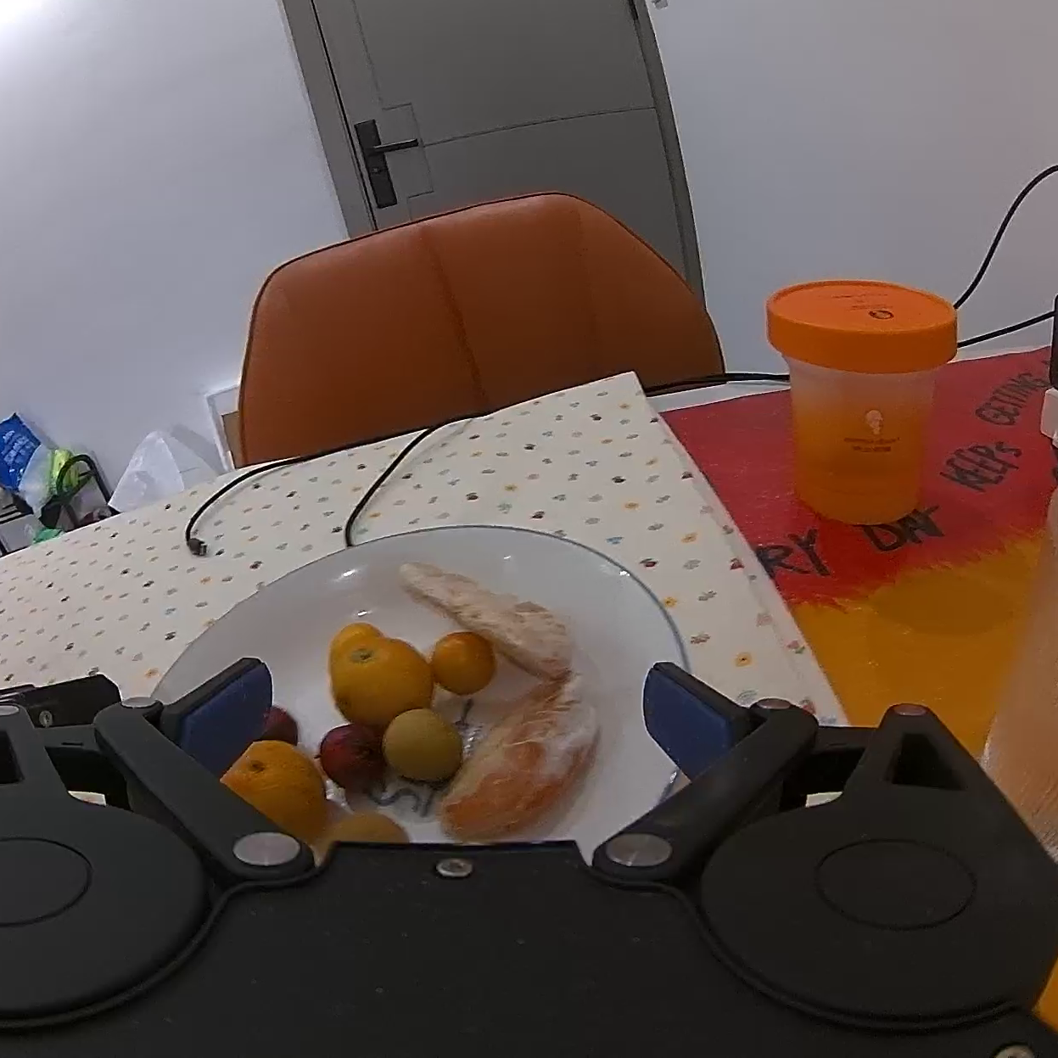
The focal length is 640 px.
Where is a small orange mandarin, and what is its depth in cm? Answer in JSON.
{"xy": [464, 662], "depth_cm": 23.1}
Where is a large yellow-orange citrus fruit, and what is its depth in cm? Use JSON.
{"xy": [379, 677], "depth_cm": 22.0}
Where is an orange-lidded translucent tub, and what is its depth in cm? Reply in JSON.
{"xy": [860, 397], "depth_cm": 23.7}
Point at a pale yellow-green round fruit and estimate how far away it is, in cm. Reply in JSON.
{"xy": [422, 745], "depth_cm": 20.0}
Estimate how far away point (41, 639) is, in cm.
36.6
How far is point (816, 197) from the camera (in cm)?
85.0
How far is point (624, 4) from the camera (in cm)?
115.0
